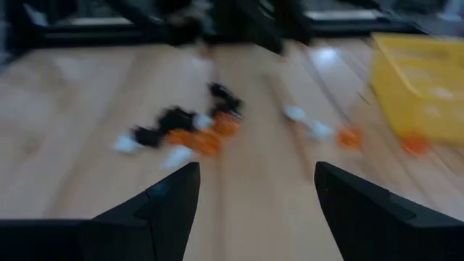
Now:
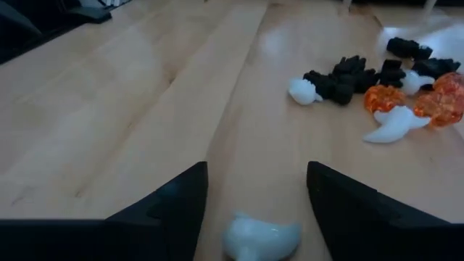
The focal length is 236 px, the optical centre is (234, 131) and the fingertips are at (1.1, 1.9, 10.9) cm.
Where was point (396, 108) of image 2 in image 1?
[176, 146]
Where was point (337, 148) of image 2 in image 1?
[138, 180]
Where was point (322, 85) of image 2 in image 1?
[140, 137]
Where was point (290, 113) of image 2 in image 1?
[118, 162]
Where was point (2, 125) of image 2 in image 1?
out of view
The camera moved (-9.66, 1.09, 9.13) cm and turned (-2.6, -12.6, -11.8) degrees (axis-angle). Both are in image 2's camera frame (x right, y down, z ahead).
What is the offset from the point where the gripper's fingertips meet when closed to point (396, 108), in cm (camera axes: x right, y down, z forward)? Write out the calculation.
Match in image 1: (176, 146)
Lens distortion: small
Without the rotation = (176, 146) rotated by (2.6, 12.6, 11.8) degrees = (228, 128)
Parallax in x = 228 - 396 = -168 px
Pixels from centre = 228 - 234 = -6 px
Depth = (focal length * move right - pixels from centre * move ahead) / parallax = (236 * (-9.66) - (-6) * 9.13) / (-168) = (-2279.76 - (-54.78)) / (-168) = -2224.98 / (-168) = 13.2 cm
Right of the camera = (x - centre x) * depth / focal length = (396 - 234) * 13.2 / 236 = 9.1 cm
Down from the camera = (y - centre y) * depth / focal length = (108 - 131) * 13.2 / 236 = -1.3 cm
Offset = (right, down, depth) - fingertips = (9.1, -1.3, 13.2) - (1.1, 1.9, 10.9) = (8.0, -3.2, 2.3) cm
Would the fingertips close on that exact spot? no
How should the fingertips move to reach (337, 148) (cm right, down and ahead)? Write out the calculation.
Match in image 1: (138, 180)
Lens distortion: small
Without the rotation = (138, 180) rotated by (2.6, 12.6, 11.8) degrees = (188, 152)
Parallax in x = 188 - 337 = -149 px
Pixels from centre = 188 - 234 = -46 px
Depth = (focal length * move right - pixels from centre * move ahead) / parallax = (236 * (-9.66) - (-46) * 9.13) / (-149) = (-2279.76 - (-419.98)) / (-149) = -1859.78 / (-149) = 12.5 cm
Right of the camera = (x - centre x) * depth / focal length = (337 - 234) * 12.5 / 236 = 5.5 cm
Down from the camera = (y - centre y) * depth / focal length = (148 - 131) * 12.5 / 236 = 0.9 cm
Offset = (right, down, depth) - fingertips = (5.5, 0.9, 12.5) - (1.1, 1.9, 10.9) = (4.4, -1.0, 1.6) cm
Would the fingertips close on that exact spot? no
